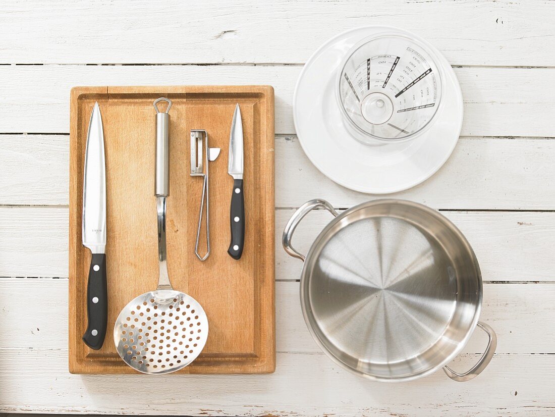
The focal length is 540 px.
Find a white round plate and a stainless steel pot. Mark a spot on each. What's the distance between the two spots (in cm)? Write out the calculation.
White round plate: at (358, 154), depth ≈ 68.2 cm
Stainless steel pot: at (390, 291), depth ≈ 66.4 cm
Offset across the image ≈ 17.4 cm
Depth offset = 68.2 - 66.4 = 1.8 cm
Distance = √(offset across the image² + depth offset²) = √(17.4² + 1.8²) = 17.5 cm
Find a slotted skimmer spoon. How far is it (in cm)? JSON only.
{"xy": [162, 309], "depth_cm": 66.9}
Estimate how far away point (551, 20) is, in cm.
70.7
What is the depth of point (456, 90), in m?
0.69
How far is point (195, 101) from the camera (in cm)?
68.5
